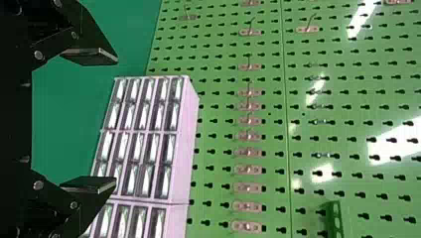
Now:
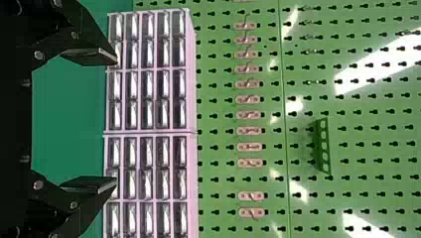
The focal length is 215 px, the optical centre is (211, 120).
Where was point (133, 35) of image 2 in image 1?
[132, 98]
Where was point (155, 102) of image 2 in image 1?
[140, 167]
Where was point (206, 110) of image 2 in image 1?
[201, 178]
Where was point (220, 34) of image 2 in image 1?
[224, 99]
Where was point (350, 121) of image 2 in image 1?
[374, 207]
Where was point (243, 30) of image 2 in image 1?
[247, 96]
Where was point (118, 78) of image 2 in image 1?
[110, 138]
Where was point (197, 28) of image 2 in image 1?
[201, 93]
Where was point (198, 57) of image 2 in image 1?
[199, 120]
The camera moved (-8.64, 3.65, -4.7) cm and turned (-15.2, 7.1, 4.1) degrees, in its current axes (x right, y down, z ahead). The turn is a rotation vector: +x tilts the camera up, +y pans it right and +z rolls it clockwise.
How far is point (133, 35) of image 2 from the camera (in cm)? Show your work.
Same point in image 1: (132, 98)
Lens distortion: small
Corrected for the turn = (132, 98) rotated by (15.2, -7.1, -4.1) degrees = (90, 42)
Disparity in x = 90 − 133 = -43 px
Pixels from centre = 90 − 211 = -121 px
Depth = (focal length × move right − pixels from centre × move ahead) / disparity = (215 × (-8.64) − (-121) × (-4.7)) / (-43) = (-1857.6 − 568.7) / (-43) = -2426.3 / (-43) = 56.4 cm
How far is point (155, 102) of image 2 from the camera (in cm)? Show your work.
Same point in image 1: (140, 167)
Lens distortion: small
Corrected for the turn = (140, 167) rotated by (15.2, -7.1, -4.1) degrees = (113, 116)
Disparity in x = 113 − 155 = -42 px
Pixels from centre = 113 − 211 = -98 px
Depth = (focal length × move right − pixels from centre × move ahead) / disparity = (215 × (-8.64) − (-98) × (-4.7)) / (-42) = (-1857.6 − 460.6) / (-42) = -2318.2 / (-42) = 55.2 cm
